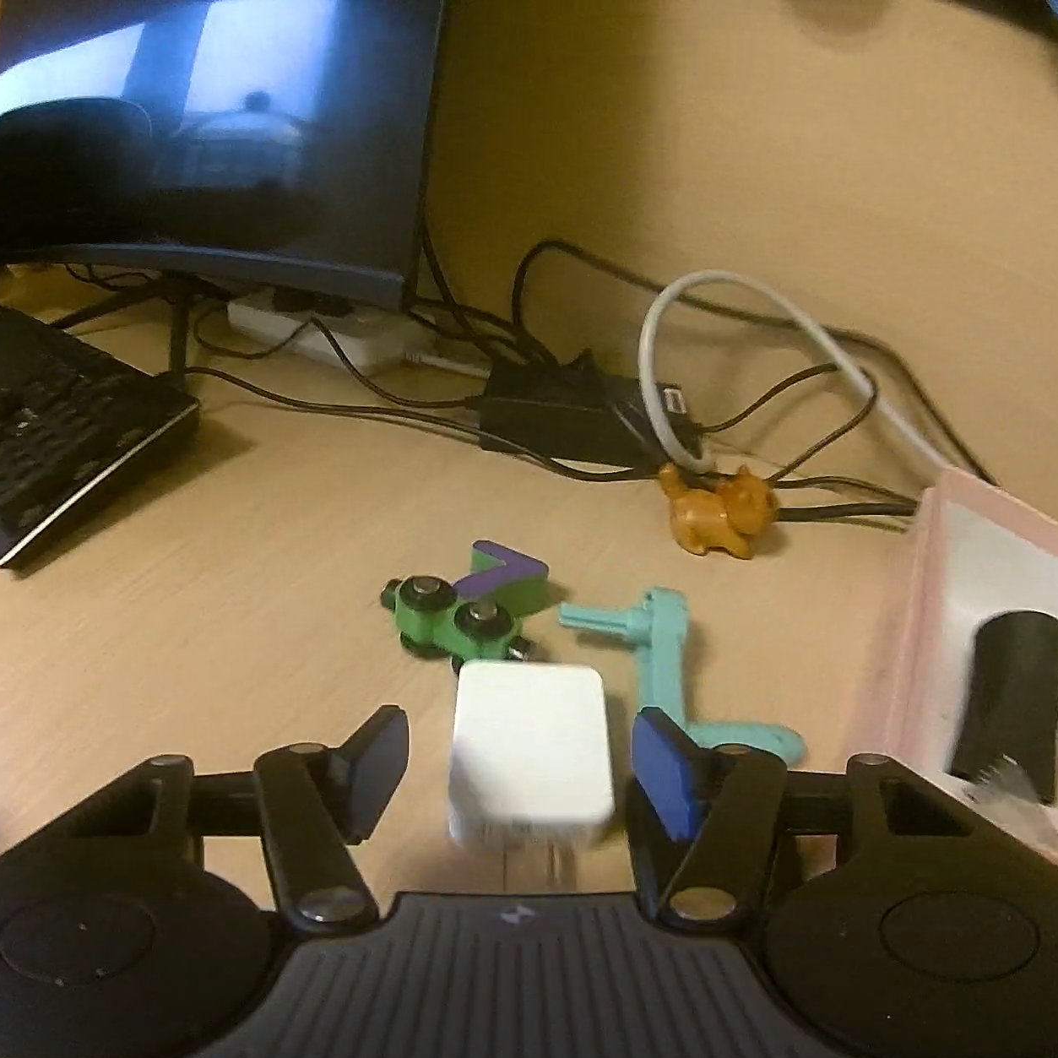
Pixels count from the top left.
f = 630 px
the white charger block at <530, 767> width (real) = 45 mm
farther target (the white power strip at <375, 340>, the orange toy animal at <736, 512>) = the white power strip
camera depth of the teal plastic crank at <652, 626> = 216 mm
